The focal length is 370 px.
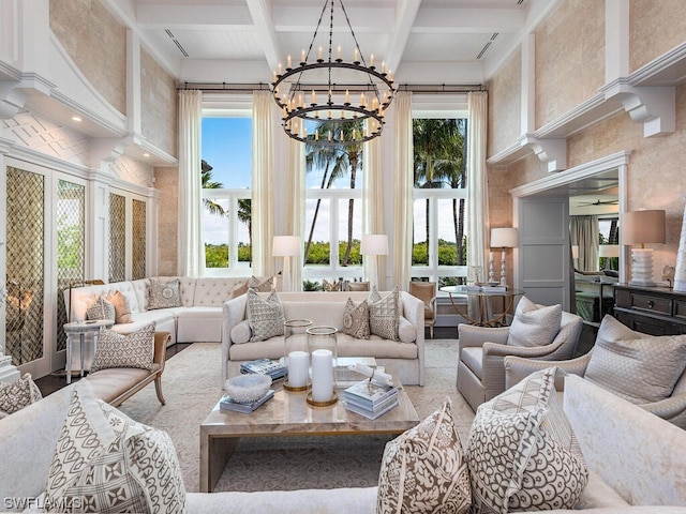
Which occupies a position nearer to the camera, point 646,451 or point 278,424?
point 646,451

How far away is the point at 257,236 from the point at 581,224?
679 cm

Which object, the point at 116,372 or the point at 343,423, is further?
the point at 116,372

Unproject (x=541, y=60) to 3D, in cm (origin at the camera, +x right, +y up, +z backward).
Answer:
(259, 256, -482)

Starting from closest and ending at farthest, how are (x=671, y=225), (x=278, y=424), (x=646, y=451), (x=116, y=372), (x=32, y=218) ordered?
1. (x=646, y=451)
2. (x=278, y=424)
3. (x=116, y=372)
4. (x=671, y=225)
5. (x=32, y=218)

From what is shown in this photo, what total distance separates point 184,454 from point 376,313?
204 centimetres

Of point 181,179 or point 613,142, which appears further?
point 181,179

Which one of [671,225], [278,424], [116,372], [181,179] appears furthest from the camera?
[181,179]

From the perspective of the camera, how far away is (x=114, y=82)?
15.5 feet

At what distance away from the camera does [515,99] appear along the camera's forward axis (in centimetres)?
544

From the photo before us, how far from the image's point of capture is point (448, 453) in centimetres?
97

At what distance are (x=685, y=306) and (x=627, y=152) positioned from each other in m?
1.74

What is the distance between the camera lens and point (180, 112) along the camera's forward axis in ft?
20.6

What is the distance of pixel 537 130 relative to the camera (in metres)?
4.86

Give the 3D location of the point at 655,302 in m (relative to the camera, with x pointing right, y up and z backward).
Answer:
(2.54, -0.37, -3.00)

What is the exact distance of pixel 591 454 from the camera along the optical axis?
139 cm

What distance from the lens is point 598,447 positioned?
135 cm

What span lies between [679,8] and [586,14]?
1212mm

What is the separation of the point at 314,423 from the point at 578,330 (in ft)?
6.42

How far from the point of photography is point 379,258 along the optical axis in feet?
20.6

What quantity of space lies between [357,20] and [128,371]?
490cm

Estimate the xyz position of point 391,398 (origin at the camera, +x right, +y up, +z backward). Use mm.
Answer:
(287, -837, -2180)

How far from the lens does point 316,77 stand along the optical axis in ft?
20.5
